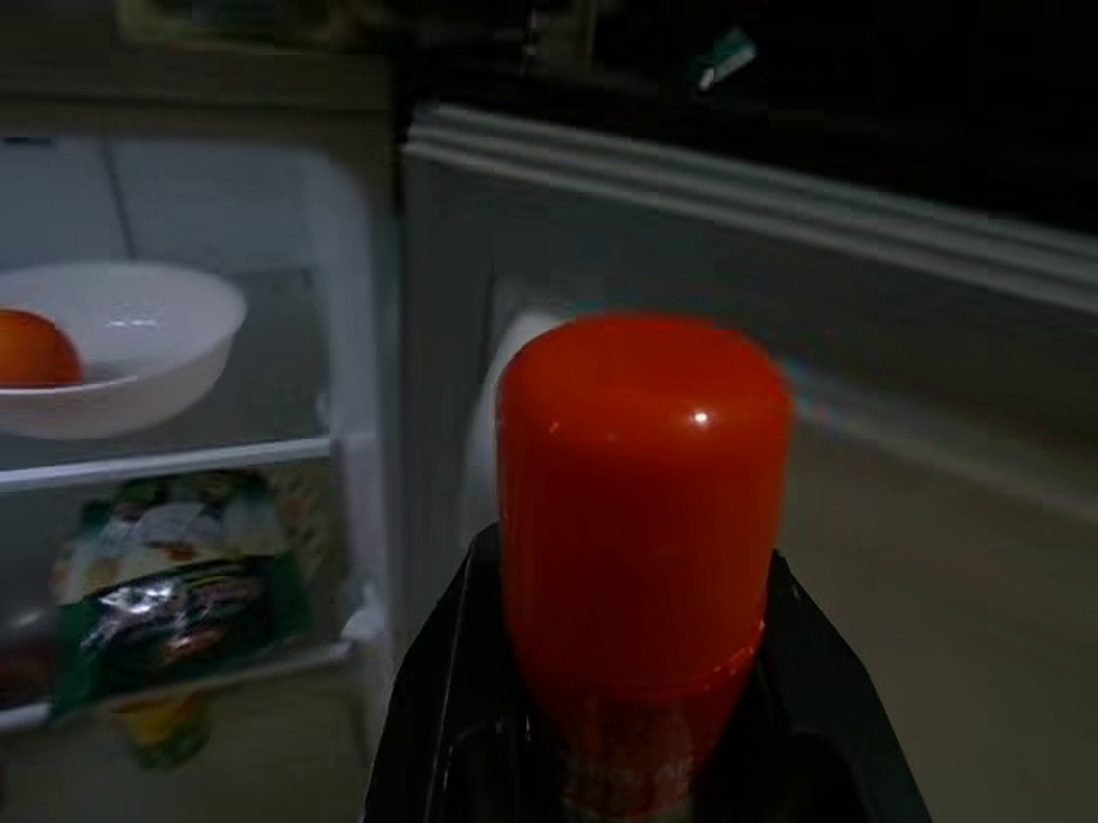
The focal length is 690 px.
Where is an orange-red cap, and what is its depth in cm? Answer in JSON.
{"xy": [642, 427], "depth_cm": 5.7}
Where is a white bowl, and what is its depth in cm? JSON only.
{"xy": [150, 326], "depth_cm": 48.0}
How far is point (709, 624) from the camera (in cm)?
6.0
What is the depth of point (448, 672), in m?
0.068
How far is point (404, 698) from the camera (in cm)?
6.8
